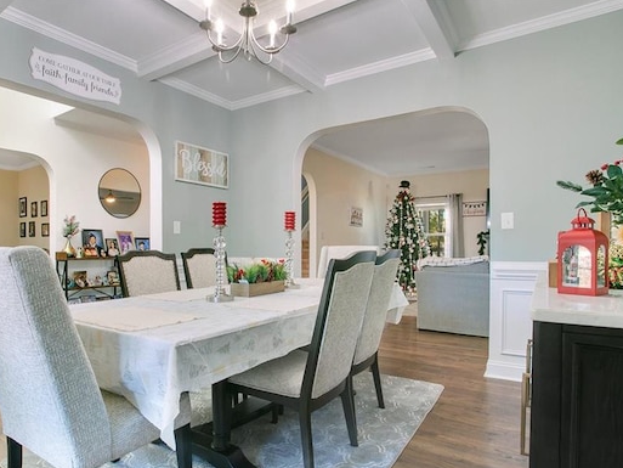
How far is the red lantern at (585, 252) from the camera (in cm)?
123.8
